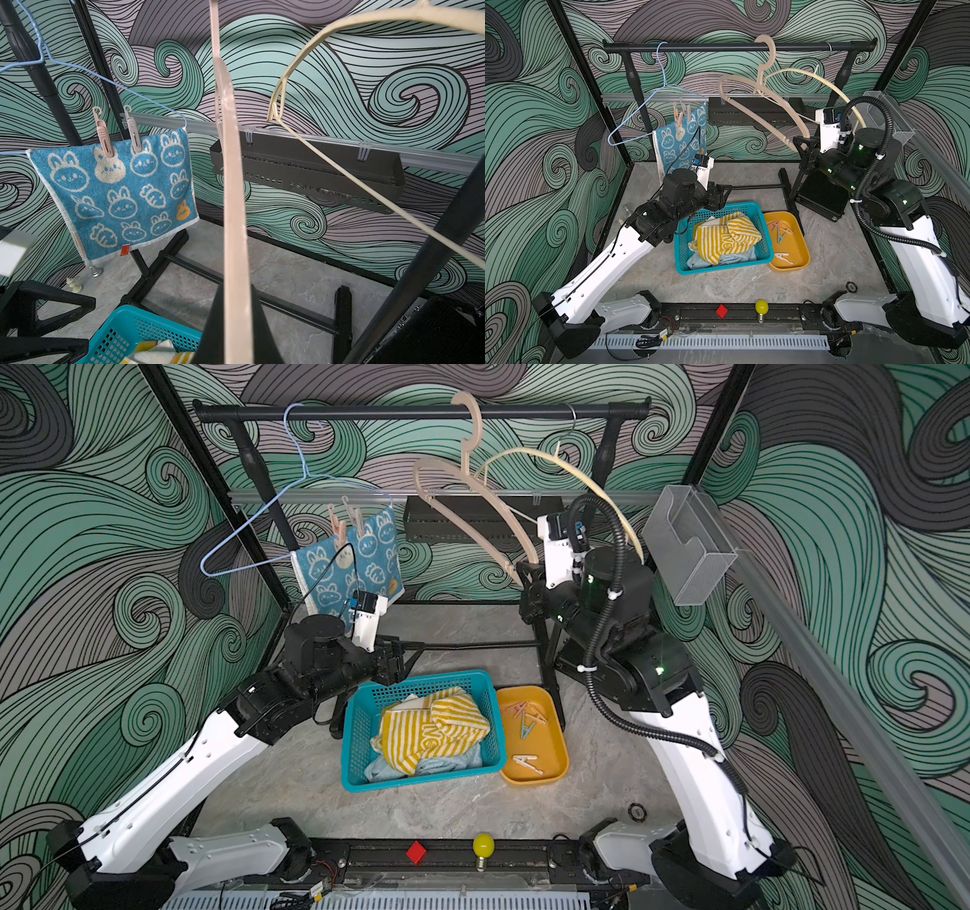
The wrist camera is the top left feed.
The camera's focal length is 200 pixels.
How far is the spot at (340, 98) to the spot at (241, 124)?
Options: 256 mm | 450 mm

256 mm

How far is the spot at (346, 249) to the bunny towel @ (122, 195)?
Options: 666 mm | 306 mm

666 mm

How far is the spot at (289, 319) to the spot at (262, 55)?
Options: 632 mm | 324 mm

632 mm

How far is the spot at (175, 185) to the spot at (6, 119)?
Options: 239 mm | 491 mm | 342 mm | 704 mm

491 mm

